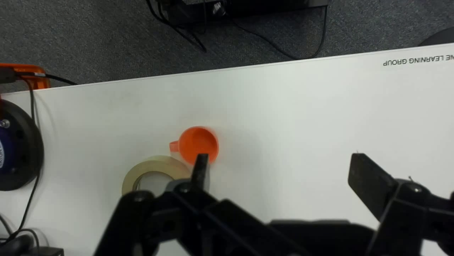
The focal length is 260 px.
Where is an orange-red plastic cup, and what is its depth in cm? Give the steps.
Location: (196, 142)
Endpoints: (169, 146), (218, 144)
Size in the image = √((218 − 169)² + (146 − 144)²) = 49 px
Real size ≈ 7.6 cm
Depth = focal length × real size / size in the image = 260 × 7.6 / 49 = 40.3 cm
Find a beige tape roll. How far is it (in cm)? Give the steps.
Location: (160, 164)
Endpoints: (124, 179), (183, 163)
Size in the image = √((183 − 124)² + (179 − 163)²) = 61 px
Real size ≈ 9.3 cm
Depth = focal length × real size / size in the image = 260 × 9.3 / 61 = 39.6 cm
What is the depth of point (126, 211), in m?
0.099
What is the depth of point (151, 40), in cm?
115.5
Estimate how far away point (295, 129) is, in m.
0.383
